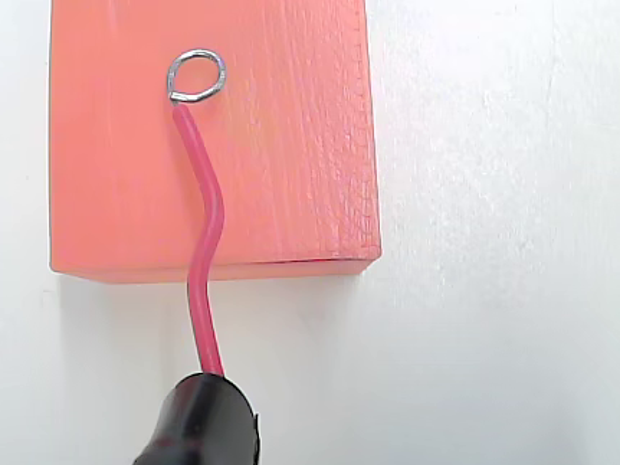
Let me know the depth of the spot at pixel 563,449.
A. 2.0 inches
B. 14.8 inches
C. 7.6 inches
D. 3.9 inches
C. 7.6 inches
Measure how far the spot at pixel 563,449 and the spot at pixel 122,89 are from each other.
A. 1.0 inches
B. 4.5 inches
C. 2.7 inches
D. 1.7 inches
B. 4.5 inches
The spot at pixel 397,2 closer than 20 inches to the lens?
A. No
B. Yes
B. Yes
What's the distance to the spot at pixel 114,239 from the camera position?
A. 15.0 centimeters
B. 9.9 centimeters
A. 15.0 centimeters
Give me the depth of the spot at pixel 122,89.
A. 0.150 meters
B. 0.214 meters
A. 0.150 meters
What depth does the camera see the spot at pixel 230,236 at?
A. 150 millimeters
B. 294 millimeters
A. 150 millimeters
